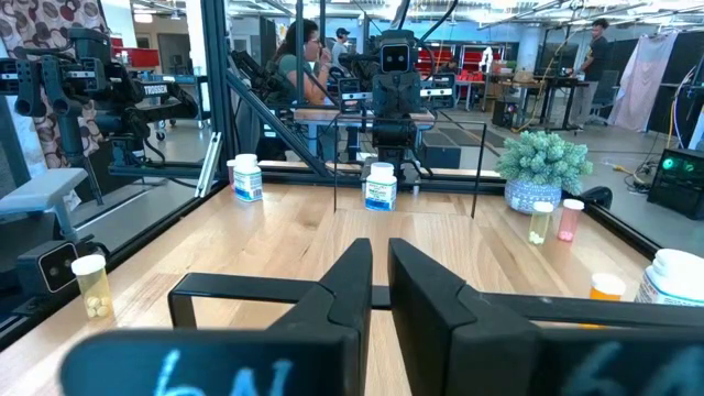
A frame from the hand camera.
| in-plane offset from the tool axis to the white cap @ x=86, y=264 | 26.8 cm to the left, then 12.8 cm down |
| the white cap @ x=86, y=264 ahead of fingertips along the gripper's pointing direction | 20.2 cm |
